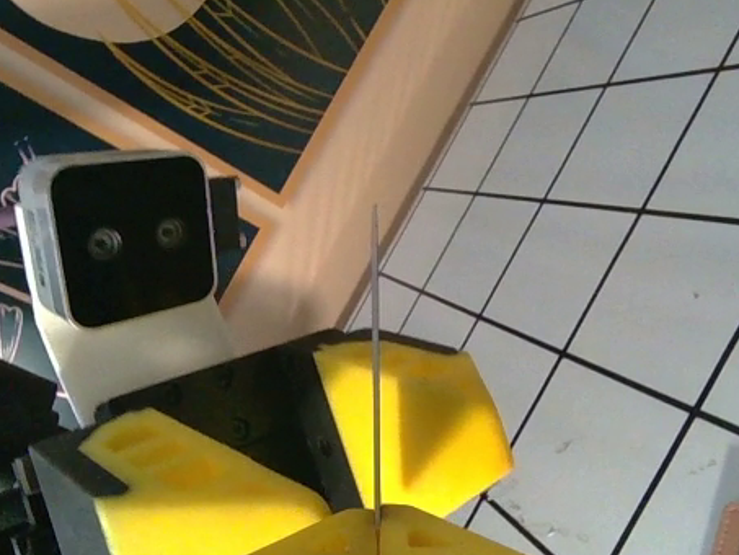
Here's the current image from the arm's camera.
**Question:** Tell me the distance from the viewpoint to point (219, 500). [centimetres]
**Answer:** 10.1

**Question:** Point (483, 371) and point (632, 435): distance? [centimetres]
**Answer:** 13.8

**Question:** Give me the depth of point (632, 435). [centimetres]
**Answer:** 32.7

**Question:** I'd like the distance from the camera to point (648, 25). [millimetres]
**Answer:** 486

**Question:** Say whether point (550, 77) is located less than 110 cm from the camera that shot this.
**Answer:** yes

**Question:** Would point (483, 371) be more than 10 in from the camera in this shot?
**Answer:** yes

